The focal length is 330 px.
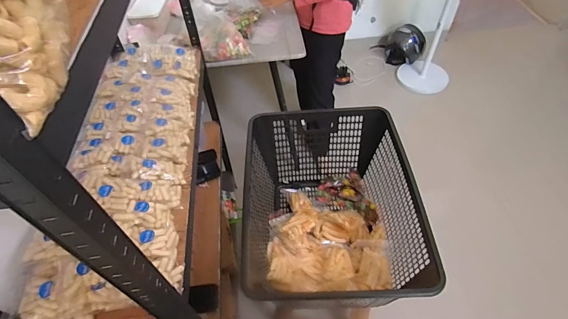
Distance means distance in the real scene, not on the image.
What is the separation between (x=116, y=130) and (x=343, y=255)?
68.8 cm

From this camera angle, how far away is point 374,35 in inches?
90.96

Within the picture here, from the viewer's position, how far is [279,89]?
1.444 m

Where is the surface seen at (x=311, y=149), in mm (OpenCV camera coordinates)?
(90, -32, 1089)

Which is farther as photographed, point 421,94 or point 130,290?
point 421,94

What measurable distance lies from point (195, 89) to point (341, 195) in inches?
22.45

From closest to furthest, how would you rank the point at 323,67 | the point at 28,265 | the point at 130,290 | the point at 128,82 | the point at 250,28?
1. the point at 130,290
2. the point at 28,265
3. the point at 128,82
4. the point at 250,28
5. the point at 323,67

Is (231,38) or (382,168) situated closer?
(382,168)

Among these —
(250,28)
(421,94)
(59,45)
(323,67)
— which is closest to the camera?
(59,45)

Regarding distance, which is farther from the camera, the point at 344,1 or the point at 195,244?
the point at 344,1

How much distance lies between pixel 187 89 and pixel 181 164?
0.263 m

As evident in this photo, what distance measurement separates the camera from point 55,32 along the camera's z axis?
11.44 inches

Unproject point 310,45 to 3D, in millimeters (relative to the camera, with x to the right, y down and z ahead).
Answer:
(120, -522, 1517)

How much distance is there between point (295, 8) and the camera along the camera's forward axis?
139.7 cm

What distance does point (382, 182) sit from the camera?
1.019 m

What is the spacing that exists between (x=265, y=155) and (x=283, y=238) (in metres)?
0.322

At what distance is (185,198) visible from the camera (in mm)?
754

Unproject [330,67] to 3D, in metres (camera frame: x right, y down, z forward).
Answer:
(0.220, -0.436, 1.569)

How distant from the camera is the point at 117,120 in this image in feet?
2.753

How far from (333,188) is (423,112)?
1.354 metres

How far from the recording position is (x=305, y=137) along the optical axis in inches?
41.67

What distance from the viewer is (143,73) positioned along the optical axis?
0.964 m

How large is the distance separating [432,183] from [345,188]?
1396 millimetres
